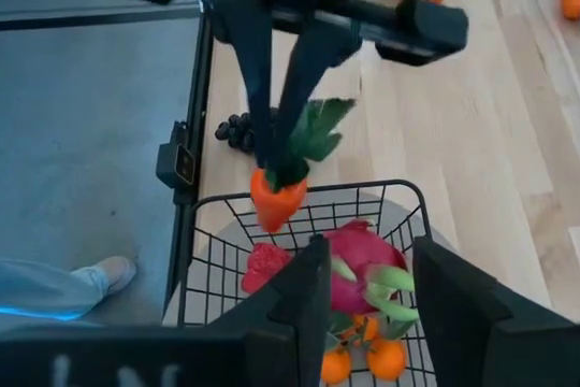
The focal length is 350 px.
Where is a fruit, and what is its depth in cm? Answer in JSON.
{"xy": [387, 358], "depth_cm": 34.5}
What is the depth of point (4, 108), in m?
1.62
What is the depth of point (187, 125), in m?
0.50
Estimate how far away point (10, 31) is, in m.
1.80
